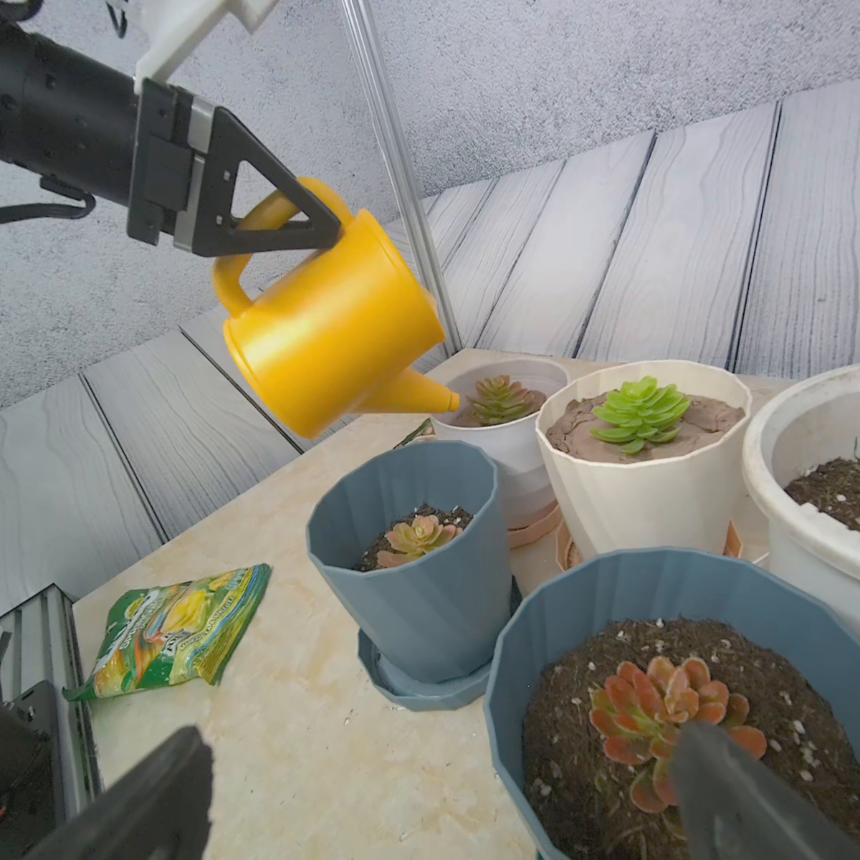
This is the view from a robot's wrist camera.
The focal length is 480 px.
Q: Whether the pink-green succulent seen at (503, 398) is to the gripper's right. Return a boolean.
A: true
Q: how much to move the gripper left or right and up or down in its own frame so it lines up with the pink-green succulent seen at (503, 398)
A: 45 millimetres to the right and 55 millimetres down
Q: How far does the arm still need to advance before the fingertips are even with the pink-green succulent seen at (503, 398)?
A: about 331 millimetres
